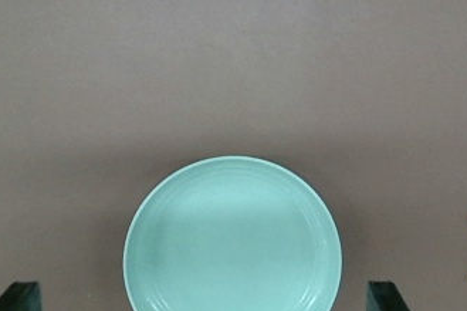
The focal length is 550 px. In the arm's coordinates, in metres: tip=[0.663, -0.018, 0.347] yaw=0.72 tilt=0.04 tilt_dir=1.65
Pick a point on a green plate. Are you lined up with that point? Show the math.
Green plate: at (233, 262)
Where the gripper would land: (220, 130)
Error right in the picture ≈ 0.010 m
Error up in the picture ≈ -0.123 m
Picture right, in the arm's axes = (cos(yaw), sin(yaw)) = (cos(0.72), sin(0.72)) = (0.752, 0.659)
Picture up, in the arm's axes = (-sin(yaw), cos(yaw)) = (-0.659, 0.752)
Move = error right × picture right + error up × picture up = 0.010 × (0.752, 0.659) + (-0.123) × (-0.659, 0.752) = (0.089, -0.086) m
Target = tip + move = (0.663, -0.018) + (0.089, -0.086) = (0.752, -0.104) m
Distance to move = √(0.089² + (-0.086)²) = 0.124 m
Lined up (within 0.02 m)? 0.124 ≥ 0.02, so no
